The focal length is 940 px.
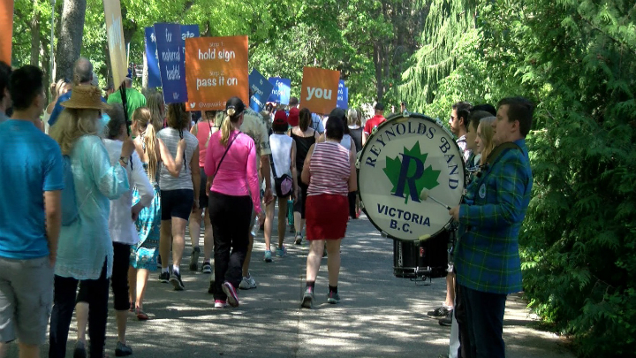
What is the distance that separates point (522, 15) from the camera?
8.70 m

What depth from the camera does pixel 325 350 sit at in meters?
7.46

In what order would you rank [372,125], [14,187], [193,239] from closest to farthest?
[14,187]
[193,239]
[372,125]

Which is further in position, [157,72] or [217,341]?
[157,72]

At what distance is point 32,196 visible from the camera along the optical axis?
199 inches

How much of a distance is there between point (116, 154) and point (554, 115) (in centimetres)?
364

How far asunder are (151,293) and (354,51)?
39465 millimetres

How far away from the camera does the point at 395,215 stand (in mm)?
6559

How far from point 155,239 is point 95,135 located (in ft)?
9.03

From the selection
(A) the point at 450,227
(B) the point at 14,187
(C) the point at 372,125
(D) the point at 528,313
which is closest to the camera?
(B) the point at 14,187

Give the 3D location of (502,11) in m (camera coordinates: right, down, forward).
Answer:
(1.86, -1.70, 9.48)

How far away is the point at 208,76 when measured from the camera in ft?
36.2

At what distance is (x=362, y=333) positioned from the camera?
26.6ft

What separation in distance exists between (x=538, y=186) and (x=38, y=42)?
32.7 m

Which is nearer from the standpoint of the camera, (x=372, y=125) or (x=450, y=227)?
(x=450, y=227)

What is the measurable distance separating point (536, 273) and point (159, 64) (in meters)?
6.01

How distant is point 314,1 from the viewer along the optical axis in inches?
1742

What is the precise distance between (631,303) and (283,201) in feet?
21.2

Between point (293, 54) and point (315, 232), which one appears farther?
point (293, 54)

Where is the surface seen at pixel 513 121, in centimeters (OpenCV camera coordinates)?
(111, -33, 533)

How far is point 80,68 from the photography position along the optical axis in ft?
28.3

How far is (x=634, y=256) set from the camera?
709cm

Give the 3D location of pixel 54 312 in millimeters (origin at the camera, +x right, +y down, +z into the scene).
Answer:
(-1671, 845, 5938)
